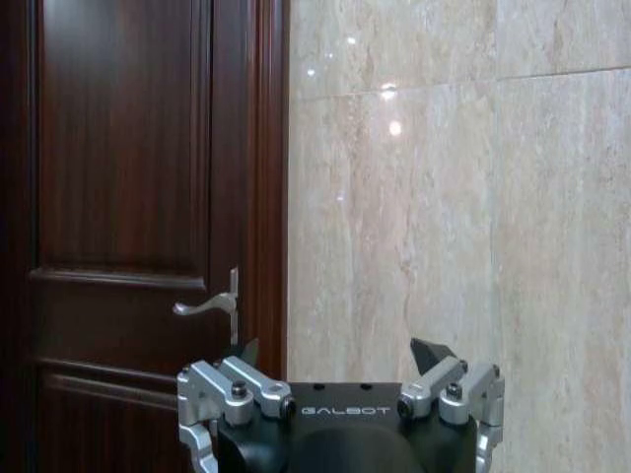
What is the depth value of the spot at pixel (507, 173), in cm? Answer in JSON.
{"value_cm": 35.7}
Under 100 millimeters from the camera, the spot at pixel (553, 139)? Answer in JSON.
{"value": false}
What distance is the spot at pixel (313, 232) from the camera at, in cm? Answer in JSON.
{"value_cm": 41.6}
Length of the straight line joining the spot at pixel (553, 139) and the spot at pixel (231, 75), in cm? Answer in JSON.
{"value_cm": 47.7}
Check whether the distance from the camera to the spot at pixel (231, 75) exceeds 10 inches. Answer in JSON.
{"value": true}
